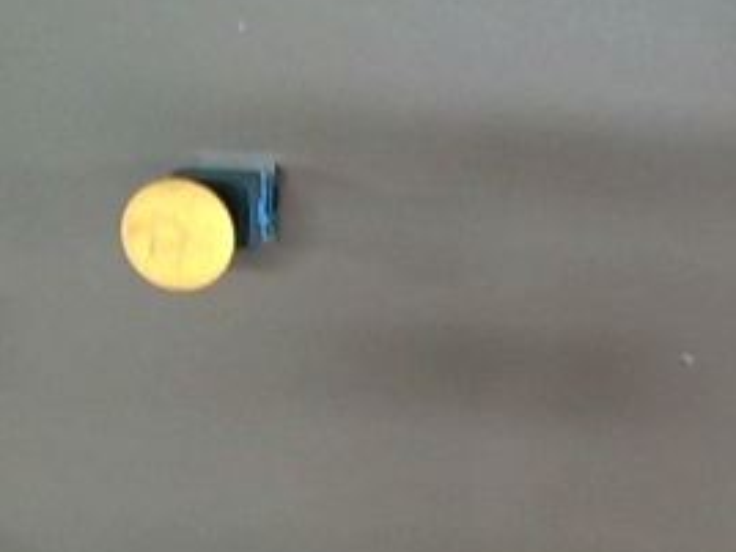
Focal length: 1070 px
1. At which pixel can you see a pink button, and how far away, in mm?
I can't answer that: there isn't a pink button in the photo.
